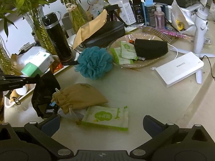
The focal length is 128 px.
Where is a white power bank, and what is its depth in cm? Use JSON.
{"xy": [180, 69], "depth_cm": 33.4}
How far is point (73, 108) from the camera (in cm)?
29.6
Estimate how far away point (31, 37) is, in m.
0.945
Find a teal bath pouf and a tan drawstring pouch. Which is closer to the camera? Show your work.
Teal bath pouf: pixel (93, 62), depth ≈ 38.9 cm
Tan drawstring pouch: pixel (80, 98), depth ≈ 31.5 cm
Depths: 31.5 < 38.9
Answer: tan drawstring pouch
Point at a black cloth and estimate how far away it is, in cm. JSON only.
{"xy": [44, 93], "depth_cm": 35.5}
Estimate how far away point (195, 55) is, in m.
0.346
